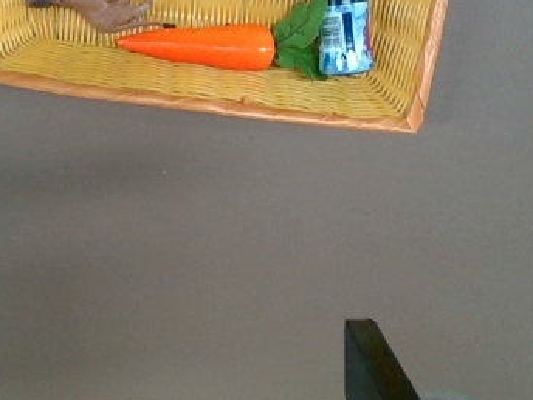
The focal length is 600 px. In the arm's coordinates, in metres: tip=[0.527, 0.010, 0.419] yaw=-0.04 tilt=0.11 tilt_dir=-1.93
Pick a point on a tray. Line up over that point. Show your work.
Tray: pixel (206, 98)
Where the gripper would land: (206, 89)
Error right in the image ≈ 0.000 m
Error up in the image ≈ -0.007 m
Image right, in the arm's axes = (cos(yaw), sin(yaw)) = (cos(-0.04), sin(-0.04)) = (0.999, -0.040)
Image up, in the arm's axes = (-sin(yaw), cos(yaw)) = (0.040, 0.999)
Move = error right · image right + error up · image up = 0.000 · (0.999, -0.040) + (-0.007) · (0.040, 0.999) = (0.000, -0.007) m
Target = tip + move = (0.527, 0.010) + (0.000, -0.007) = (0.527, 0.003) m
Distance to move = √(0.000² + (-0.007)²) = 0.007 m
Lined up before moving (within 0.02 m)? 0.007 < 0.02, so yes
